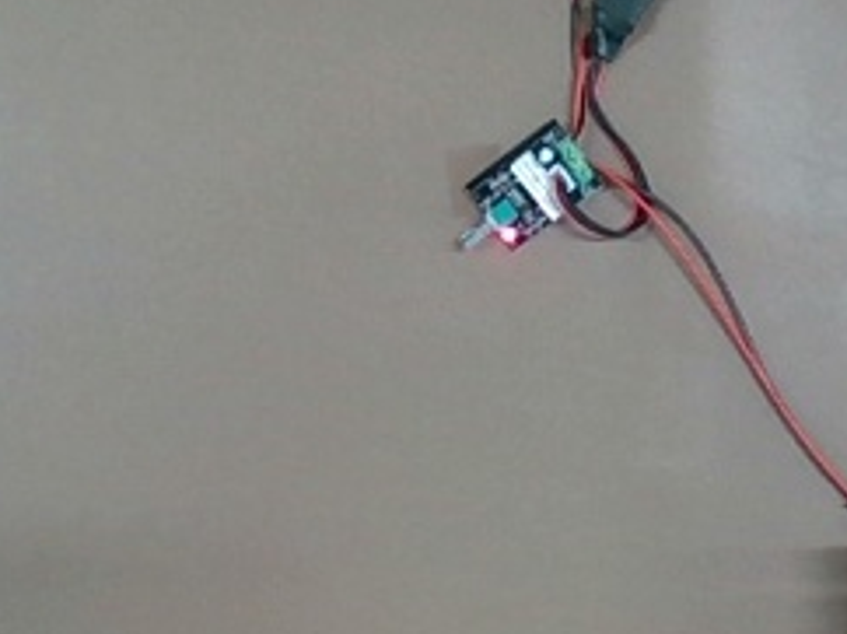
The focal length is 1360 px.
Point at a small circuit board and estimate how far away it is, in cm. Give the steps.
Position in the image: (544, 173)
Edges: (459, 242), (579, 151)
Size in pixels = √((579 - 459)² + (242 - 151)²) = 151 px
Actual size ≈ 6.5 cm
Depth = focal length × actual size / size in pixels = 1360 × 6.5 / 151 = 58.5 cm
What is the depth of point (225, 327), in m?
0.604
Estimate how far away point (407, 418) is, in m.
0.610
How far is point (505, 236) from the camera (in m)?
0.594
